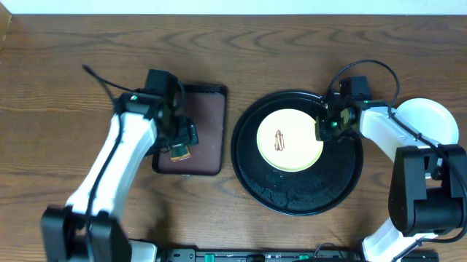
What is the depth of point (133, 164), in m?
0.501
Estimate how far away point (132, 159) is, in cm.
49.6
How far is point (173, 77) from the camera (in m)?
0.656
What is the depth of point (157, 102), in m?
0.553
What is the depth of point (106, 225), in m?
0.408
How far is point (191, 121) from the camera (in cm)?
75.8
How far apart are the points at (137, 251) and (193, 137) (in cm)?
26.1
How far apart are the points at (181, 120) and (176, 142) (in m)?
0.050
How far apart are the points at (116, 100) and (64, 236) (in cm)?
23.3
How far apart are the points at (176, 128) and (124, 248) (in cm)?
31.0
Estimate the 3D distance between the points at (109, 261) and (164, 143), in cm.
31.5
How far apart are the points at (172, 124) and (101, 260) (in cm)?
32.3
